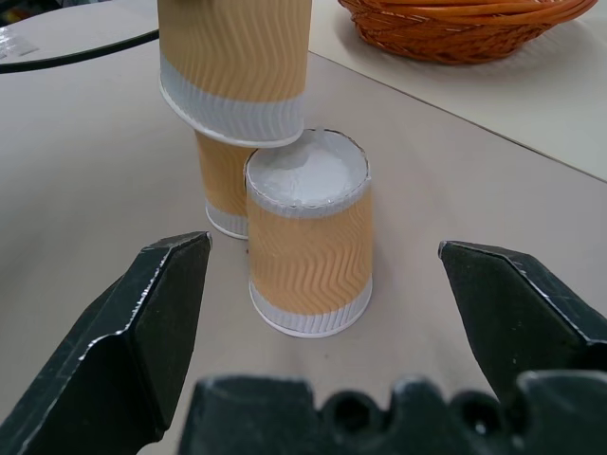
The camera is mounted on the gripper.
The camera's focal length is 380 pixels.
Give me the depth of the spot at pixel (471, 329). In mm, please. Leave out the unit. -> 88
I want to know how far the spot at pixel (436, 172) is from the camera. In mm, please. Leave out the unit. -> 275
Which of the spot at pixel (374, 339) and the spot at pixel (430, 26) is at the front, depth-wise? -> spot at pixel (374, 339)
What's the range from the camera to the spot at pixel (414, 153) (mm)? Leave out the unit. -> 293
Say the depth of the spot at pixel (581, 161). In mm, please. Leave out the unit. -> 274
